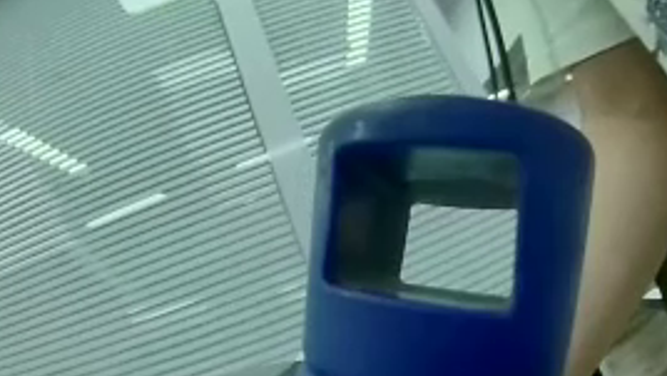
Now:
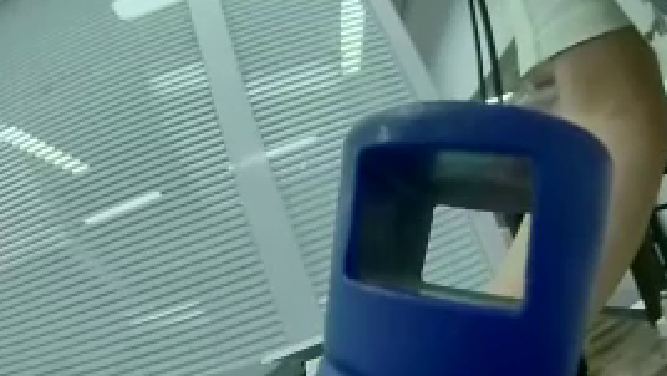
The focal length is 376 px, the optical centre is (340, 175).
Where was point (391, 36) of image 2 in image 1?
[430, 23]
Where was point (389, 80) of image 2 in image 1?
[424, 65]
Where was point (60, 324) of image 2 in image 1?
[75, 331]
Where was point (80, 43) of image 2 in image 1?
[92, 29]
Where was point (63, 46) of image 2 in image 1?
[73, 32]
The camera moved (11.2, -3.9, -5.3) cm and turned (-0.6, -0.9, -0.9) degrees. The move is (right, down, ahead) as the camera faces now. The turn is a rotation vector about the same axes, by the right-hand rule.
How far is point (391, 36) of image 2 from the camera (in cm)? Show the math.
Same point in image 1: (430, 23)
Lens distortion: too large to triangulate
Depth ≈ 107.1 cm
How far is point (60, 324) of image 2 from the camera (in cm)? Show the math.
Same point in image 1: (75, 331)
Lens distortion: too large to triangulate
Depth ≈ 83.6 cm
